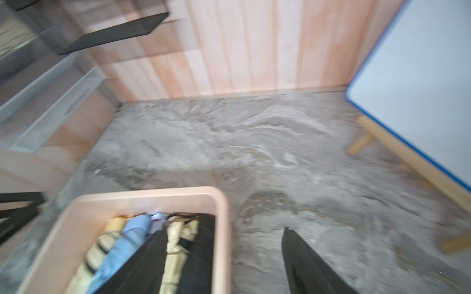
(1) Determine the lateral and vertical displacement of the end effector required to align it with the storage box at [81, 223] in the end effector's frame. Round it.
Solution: The in-plane displacement from the gripper axis to the storage box at [81, 223] amounts to 28 cm left and 18 cm down.
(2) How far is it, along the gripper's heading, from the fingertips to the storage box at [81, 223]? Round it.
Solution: The axial distance from the jaws to the storage box is 16 cm.
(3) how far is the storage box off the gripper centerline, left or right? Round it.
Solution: Taken left-right from the claw, the storage box is located 28 cm left.
